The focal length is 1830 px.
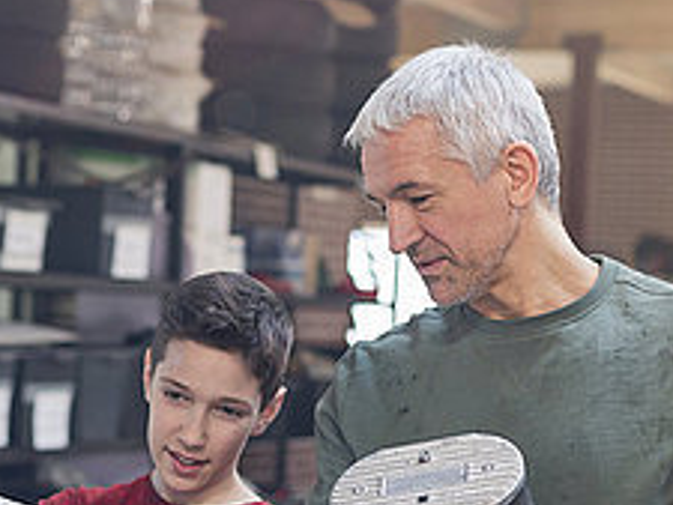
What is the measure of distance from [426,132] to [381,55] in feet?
17.0

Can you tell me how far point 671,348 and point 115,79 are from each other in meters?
4.30

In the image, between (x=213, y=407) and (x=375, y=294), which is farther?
(x=375, y=294)

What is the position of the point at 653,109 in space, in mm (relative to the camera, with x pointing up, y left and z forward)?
(1194, -2635, 15806)

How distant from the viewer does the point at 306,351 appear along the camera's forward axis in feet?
24.1

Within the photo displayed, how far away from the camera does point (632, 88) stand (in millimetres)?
14880

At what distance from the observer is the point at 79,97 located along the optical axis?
609 centimetres

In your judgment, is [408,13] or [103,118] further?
[408,13]

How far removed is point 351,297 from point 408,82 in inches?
209

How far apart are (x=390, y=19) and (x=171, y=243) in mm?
1743

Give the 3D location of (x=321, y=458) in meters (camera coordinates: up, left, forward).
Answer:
(-0.26, 0.02, 2.34)

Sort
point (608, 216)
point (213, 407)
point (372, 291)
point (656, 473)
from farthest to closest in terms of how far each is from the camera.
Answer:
1. point (608, 216)
2. point (372, 291)
3. point (213, 407)
4. point (656, 473)

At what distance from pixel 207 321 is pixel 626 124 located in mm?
13618

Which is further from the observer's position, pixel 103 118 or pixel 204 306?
pixel 103 118

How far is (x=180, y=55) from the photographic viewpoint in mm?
6566

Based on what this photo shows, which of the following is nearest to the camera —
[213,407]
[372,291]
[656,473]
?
[656,473]

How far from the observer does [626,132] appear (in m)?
15.9

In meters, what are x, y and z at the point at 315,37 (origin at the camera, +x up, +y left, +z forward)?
(0.82, 0.08, 7.05)

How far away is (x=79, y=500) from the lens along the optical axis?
2652mm

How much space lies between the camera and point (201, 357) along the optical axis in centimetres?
261

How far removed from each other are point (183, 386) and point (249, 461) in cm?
448

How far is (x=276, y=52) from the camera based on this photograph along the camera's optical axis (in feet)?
23.0

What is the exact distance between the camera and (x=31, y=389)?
210 inches
